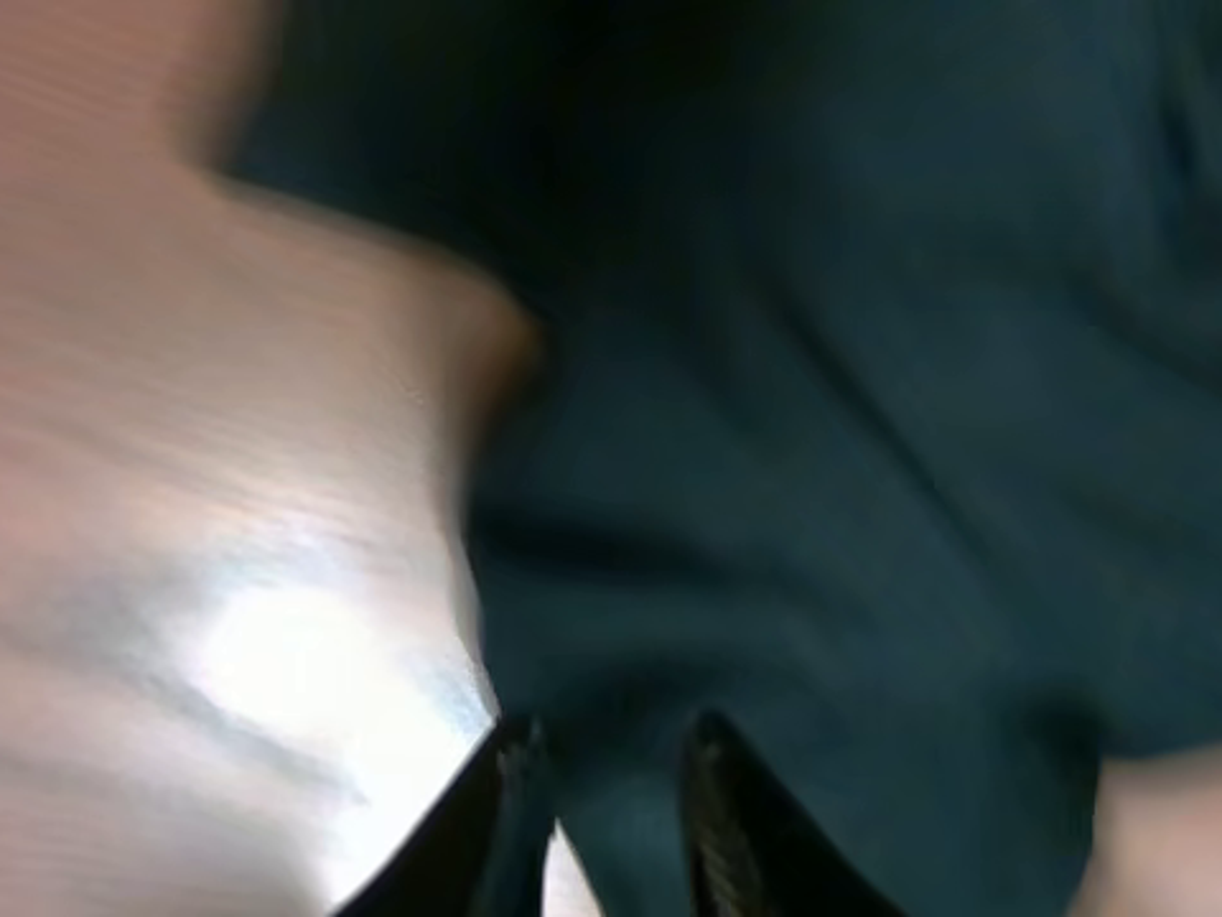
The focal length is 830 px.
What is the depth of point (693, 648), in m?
0.233
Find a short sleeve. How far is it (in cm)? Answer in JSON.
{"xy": [395, 115], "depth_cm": 19.4}
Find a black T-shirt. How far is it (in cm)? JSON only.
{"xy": [950, 485], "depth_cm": 24.0}
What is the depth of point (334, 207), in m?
0.195
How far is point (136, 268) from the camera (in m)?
0.189
